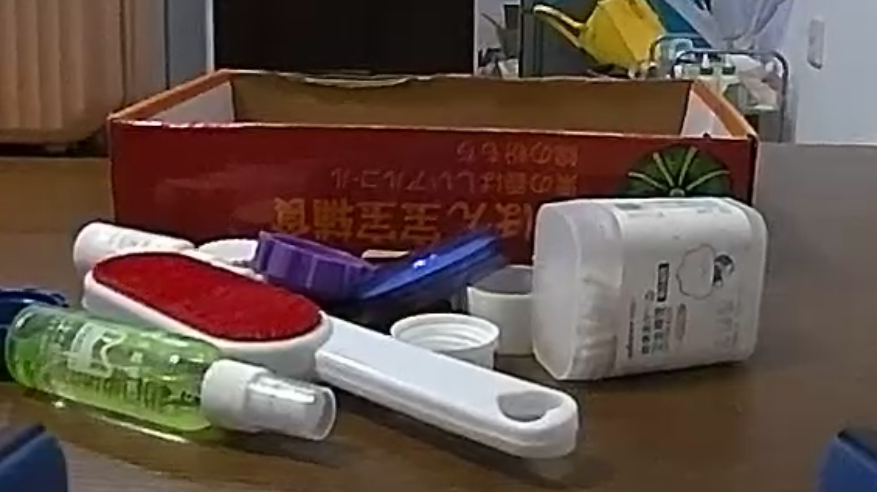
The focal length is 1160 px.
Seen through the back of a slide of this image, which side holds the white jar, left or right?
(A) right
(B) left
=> (B) left
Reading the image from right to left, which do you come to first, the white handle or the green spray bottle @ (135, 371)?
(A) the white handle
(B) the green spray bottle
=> (A) the white handle
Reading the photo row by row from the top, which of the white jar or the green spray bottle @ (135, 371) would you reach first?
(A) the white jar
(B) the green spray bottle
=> (A) the white jar
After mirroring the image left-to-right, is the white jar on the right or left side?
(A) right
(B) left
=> (B) left
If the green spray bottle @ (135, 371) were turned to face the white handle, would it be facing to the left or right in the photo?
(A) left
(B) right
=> (B) right
